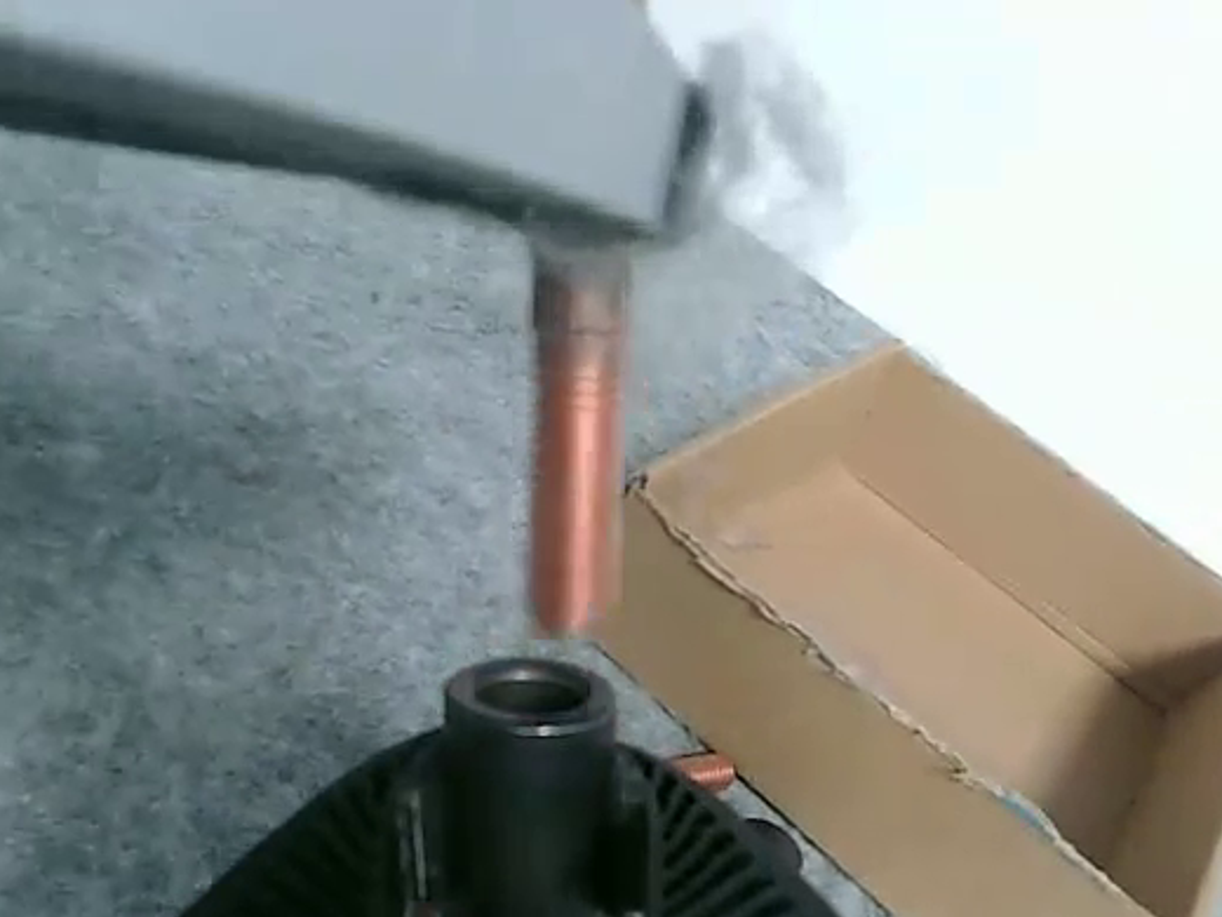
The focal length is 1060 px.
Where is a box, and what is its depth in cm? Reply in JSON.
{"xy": [927, 683], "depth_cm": 31.3}
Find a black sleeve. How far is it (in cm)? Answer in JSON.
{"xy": [527, 810], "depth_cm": 11.3}
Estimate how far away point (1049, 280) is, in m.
0.433
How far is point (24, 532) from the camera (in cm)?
24.4
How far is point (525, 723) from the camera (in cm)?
11.2
